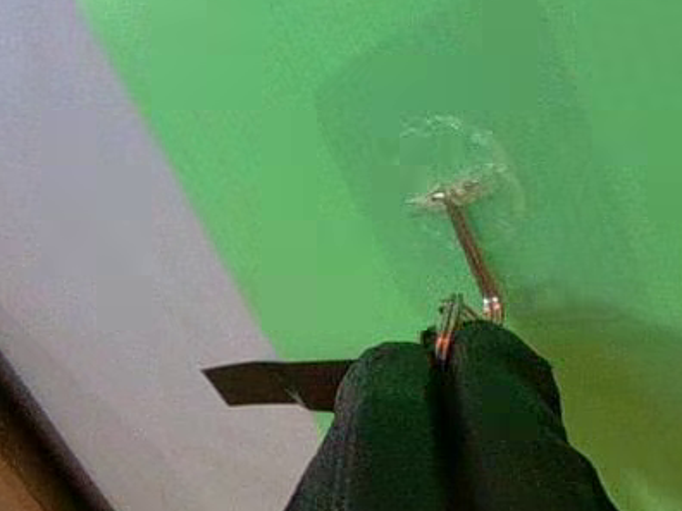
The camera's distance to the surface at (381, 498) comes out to 0.062 m.
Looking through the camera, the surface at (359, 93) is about 0.117 m away.
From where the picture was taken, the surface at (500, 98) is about 0.098 m away.
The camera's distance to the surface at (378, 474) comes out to 0.064 m.
